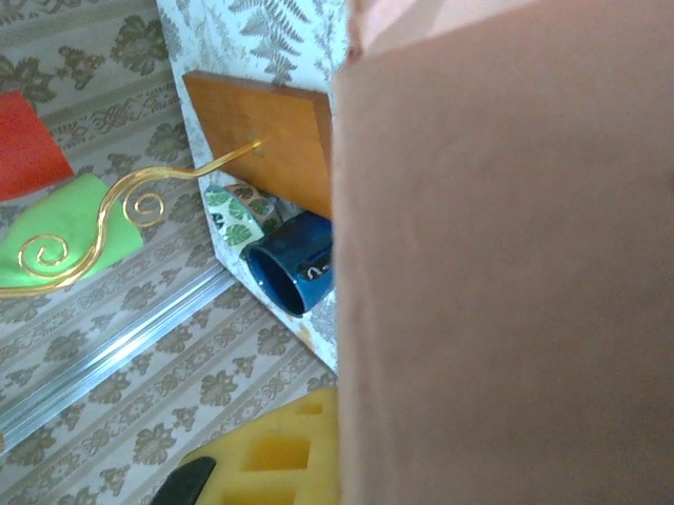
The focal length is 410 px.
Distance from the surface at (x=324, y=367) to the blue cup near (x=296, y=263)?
Around 0.477 metres.

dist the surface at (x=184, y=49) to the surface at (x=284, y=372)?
Around 0.573 metres.

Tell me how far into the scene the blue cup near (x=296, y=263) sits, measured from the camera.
Around 0.378 metres.

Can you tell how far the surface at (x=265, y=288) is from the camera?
Around 0.446 metres.

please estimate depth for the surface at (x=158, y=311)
Around 0.797 metres.

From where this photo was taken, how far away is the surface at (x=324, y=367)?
Around 0.803 metres.

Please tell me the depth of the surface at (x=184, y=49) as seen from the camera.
Around 0.444 metres.

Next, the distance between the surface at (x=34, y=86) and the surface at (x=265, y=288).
Around 0.309 metres.

